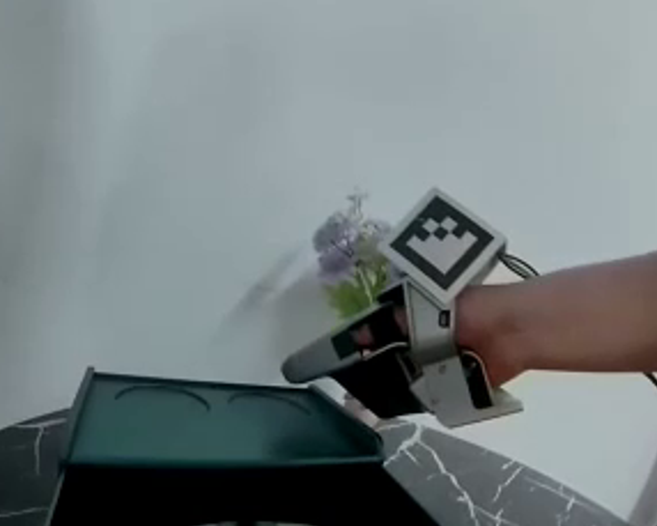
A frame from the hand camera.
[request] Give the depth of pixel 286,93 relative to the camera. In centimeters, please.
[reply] 55.9 cm.
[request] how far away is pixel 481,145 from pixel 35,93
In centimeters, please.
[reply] 65.6 cm.
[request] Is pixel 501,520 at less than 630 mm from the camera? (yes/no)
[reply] Yes.
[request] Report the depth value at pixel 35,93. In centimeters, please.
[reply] 27.7 cm.
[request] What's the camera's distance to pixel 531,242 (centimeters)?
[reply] 64.2 cm.
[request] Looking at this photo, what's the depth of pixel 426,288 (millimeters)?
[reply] 235 mm.
